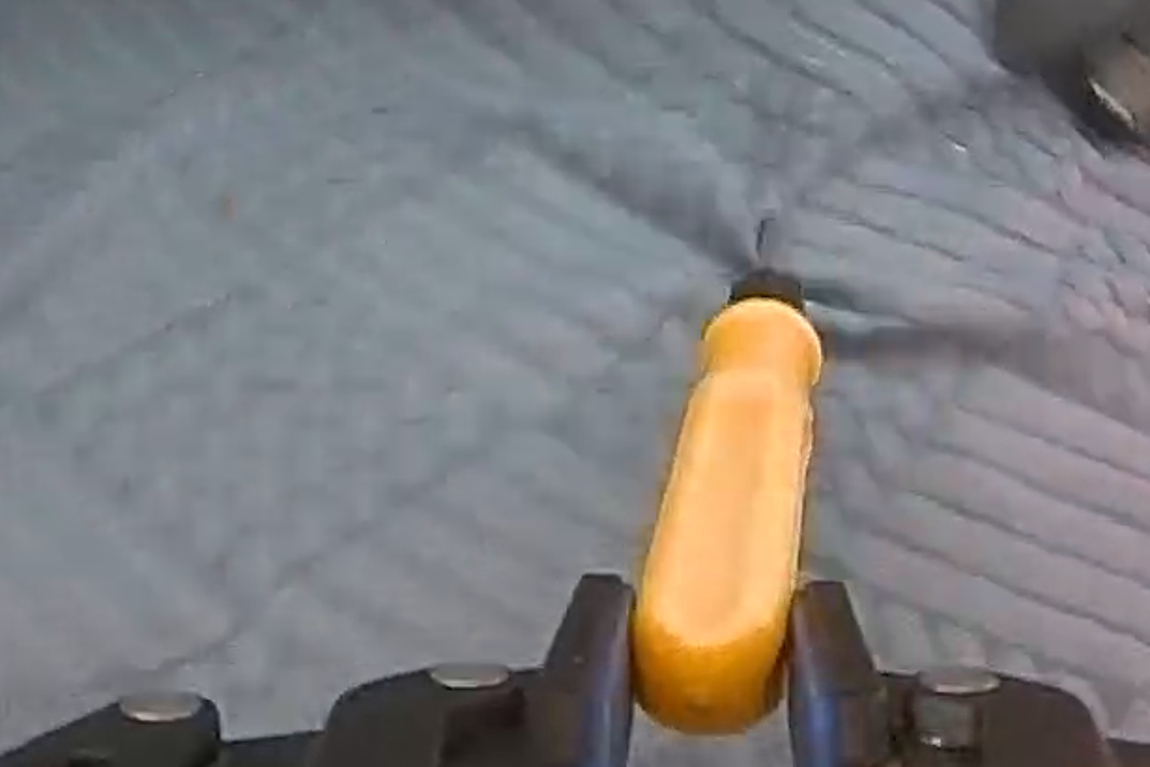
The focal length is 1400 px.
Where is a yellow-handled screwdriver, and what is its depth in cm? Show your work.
Pixel: (728, 519)
Endpoints: (657, 505), (803, 527)
Apparent size = sqrt((803 - 657)^2 + (527 - 505)^2) = 148 px
True size: about 1.6 cm
Depth = focal length * true size / apparent size = 1400 * 1.6 / 148 = 15.1 cm
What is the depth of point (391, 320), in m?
0.261
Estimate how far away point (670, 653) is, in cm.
13.4
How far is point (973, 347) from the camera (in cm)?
28.7
